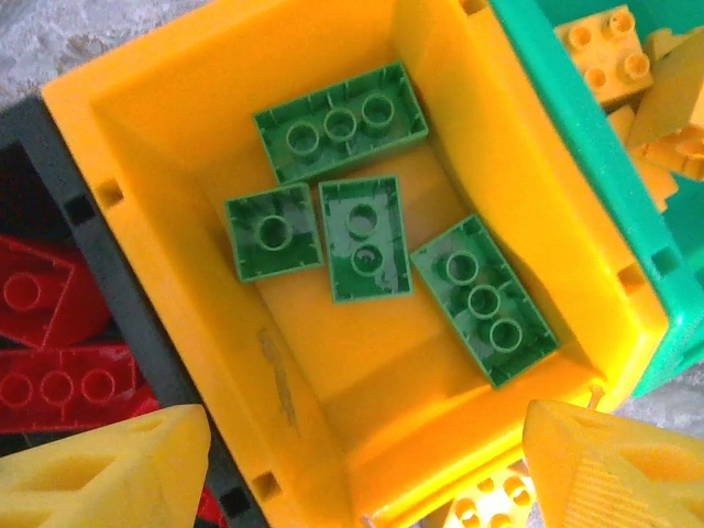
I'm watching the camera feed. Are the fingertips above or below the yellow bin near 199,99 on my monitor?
below
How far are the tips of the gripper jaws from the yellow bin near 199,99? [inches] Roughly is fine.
4
